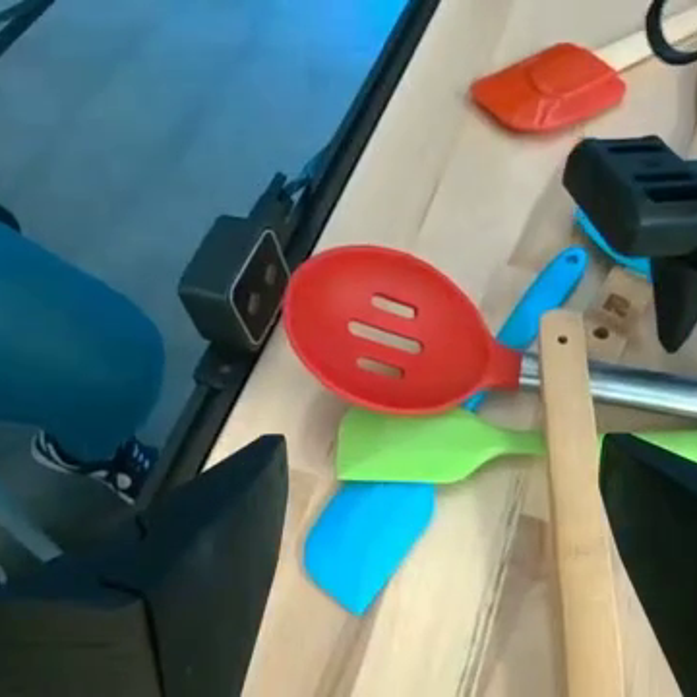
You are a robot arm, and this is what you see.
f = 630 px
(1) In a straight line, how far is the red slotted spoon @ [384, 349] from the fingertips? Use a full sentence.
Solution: The red slotted spoon @ [384, 349] is located 17.4 centimetres from the end effector's fingertips.
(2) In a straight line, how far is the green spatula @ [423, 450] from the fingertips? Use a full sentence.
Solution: The green spatula @ [423, 450] is located 16.6 centimetres from the end effector's fingertips.
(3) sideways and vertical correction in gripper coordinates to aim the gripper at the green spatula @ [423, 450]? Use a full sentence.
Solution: The sideways and vertical offset from the gripper's axis to the green spatula @ [423, 450] is 0.2 centimetres right and 8.2 centimetres down.
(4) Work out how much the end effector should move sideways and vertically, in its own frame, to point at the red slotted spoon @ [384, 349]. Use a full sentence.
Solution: To center the red slotted spoon @ [384, 349] on the tool axis, the gripper moves 1.6 centimetres left and 4.4 centimetres down.
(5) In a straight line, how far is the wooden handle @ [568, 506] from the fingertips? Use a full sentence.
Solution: The wooden handle @ [568, 506] is located 16.0 centimetres from the end effector's fingertips.
